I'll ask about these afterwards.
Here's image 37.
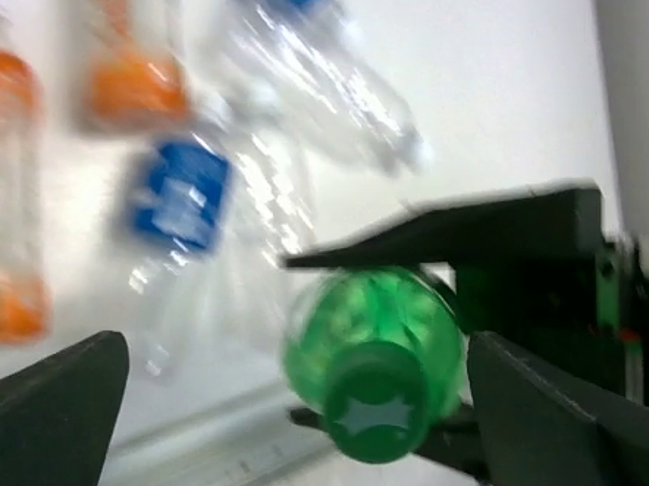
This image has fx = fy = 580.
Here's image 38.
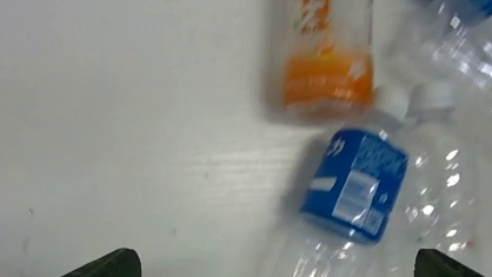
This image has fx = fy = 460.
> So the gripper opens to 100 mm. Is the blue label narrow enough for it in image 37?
Yes.
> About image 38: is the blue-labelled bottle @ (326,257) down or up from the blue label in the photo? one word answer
Down.
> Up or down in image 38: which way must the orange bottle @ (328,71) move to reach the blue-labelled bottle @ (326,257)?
Down.
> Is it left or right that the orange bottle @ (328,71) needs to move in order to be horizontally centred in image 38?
Left.
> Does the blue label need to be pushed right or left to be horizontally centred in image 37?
Right.
